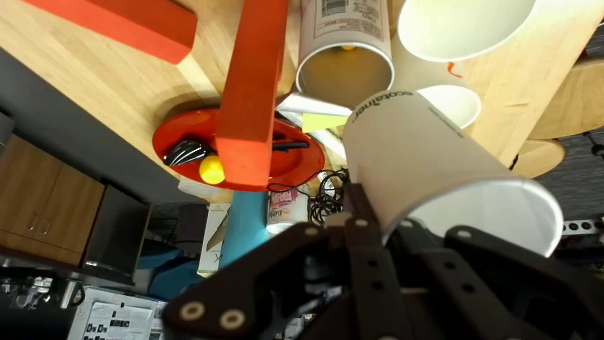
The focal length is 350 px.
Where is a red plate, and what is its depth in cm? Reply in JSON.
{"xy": [294, 165], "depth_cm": 56.2}
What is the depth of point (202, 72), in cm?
39.6
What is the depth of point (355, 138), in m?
0.178
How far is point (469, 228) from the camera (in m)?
0.121
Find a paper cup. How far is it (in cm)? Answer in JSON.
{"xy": [342, 73], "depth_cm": 30.2}
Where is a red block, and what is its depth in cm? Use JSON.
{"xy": [152, 25], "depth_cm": 29.1}
